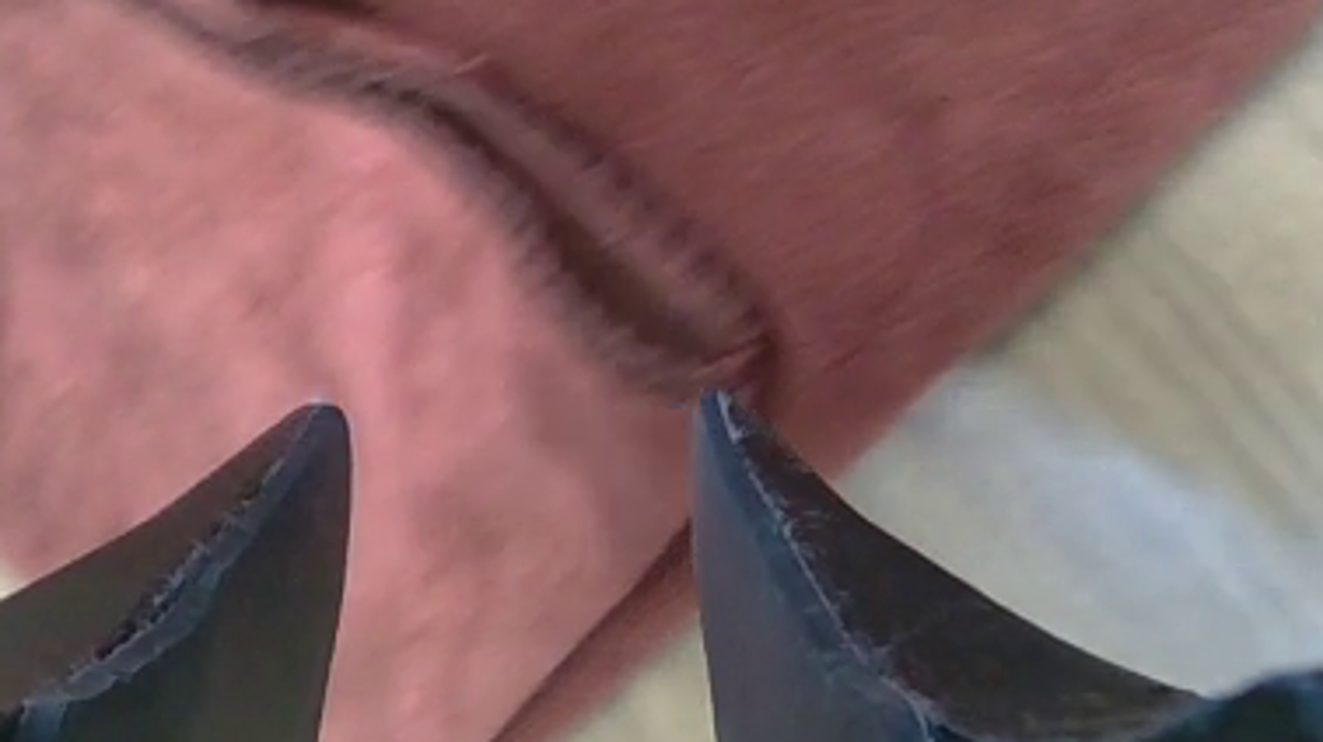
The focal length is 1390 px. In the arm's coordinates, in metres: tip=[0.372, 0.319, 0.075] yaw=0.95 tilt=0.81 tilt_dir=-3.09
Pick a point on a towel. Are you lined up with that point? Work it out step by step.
Towel: at (491, 190)
Spot straight below the gripper: (626, 369)
Error right in the picture ~ -0.021 m
Error up in the picture ~ 0.019 m
Picture right, in the arm's axes = (cos(yaw), sin(yaw)) = (cos(0.95), sin(0.95)) = (0.582, 0.813)
Picture up, in the arm's axes = (-sin(yaw), cos(yaw)) = (-0.813, 0.582)
Move = error right * picture right + error up * picture up = -0.021 * (0.582, 0.813) + 0.019 * (-0.813, 0.582) = (-0.028, -0.006) m
New position = tip + move = (0.372, 0.319) + (-0.028, -0.006) = (0.344, 0.313) m
Length of the move = sqrt((-0.028)**2 + (-0.006)**2) = 0.029 m
Lined up (within 0.02 m)? 0.029 >= 0.02, so no
